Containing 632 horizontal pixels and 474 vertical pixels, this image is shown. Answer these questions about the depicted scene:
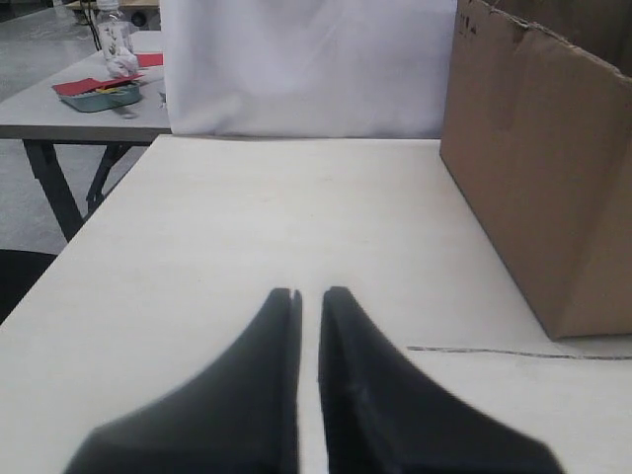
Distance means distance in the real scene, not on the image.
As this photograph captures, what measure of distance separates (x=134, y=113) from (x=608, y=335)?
70.9cm

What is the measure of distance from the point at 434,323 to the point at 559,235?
0.361 ft

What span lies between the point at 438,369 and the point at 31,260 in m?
0.51

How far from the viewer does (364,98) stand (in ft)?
2.13

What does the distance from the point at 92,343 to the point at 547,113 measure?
0.37m

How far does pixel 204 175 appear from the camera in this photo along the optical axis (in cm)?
59.6

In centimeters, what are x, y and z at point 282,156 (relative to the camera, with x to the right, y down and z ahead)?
(-4.1, -7.7, 63.8)

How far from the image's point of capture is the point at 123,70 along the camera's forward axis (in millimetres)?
913

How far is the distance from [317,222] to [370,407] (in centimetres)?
43.6

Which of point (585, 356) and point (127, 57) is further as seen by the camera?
point (127, 57)

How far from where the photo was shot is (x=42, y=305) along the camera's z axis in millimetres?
402

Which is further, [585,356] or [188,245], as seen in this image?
[188,245]

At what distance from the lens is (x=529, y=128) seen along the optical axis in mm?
372

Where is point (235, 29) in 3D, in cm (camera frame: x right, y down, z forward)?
(-9.7, -23.0, 60.5)

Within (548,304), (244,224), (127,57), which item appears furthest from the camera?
(127,57)

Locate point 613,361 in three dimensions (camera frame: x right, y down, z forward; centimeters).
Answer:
(20.8, 10.2, 34.1)

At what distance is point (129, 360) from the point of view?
0.35 m

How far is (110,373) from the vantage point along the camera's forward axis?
0.34 m

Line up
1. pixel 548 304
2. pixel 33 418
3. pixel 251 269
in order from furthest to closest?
pixel 251 269
pixel 548 304
pixel 33 418

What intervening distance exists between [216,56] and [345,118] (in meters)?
0.18

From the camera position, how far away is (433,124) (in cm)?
67.2

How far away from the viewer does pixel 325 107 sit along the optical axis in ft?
2.15

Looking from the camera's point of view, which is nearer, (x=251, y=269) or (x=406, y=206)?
(x=251, y=269)
